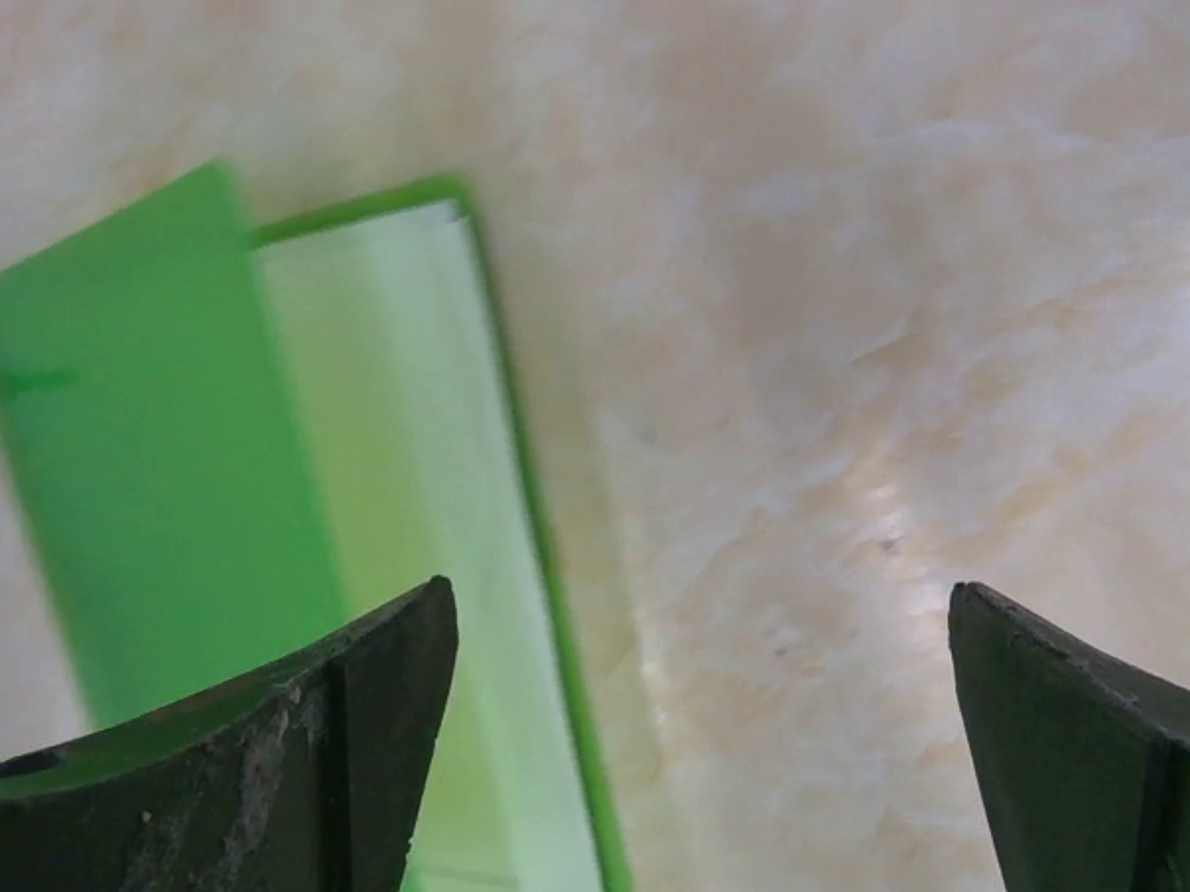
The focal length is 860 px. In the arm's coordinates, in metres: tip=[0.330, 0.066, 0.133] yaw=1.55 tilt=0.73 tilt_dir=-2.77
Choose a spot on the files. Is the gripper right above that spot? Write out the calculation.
Files: at (420, 493)
Where the gripper would land: (833, 470)
Gap right in the picture ≈ -0.152 m
Gap up in the picture ≈ -0.019 m
Picture right, in the arm's axes = (cos(yaw), sin(yaw)) = (cos(1.55), sin(1.55)) = (0.021, 1.000)
Picture up, in the arm's axes = (-sin(yaw), cos(yaw)) = (-1.000, 0.021)
Move = gap right × picture right + gap up × picture up = -0.152 × (0.021, 1.000) + (-0.019) × (-1.000, 0.021) = (0.016, -0.152) m
Target = tip + move = (0.330, 0.066) + (0.016, -0.152) = (0.346, -0.086) m
Distance to move = √(0.016² + (-0.152)²) = 0.153 m
Lined up (within 0.02 m)? 0.153 ≥ 0.02, so no
